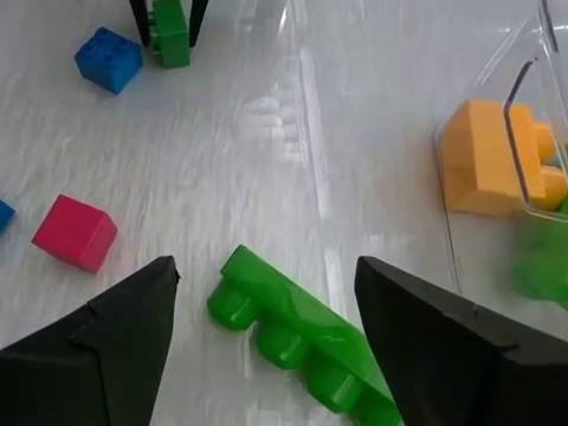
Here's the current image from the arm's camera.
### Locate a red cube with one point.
x=76, y=232

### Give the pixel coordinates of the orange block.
x=494, y=160

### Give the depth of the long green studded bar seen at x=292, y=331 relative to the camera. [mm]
190 millimeters

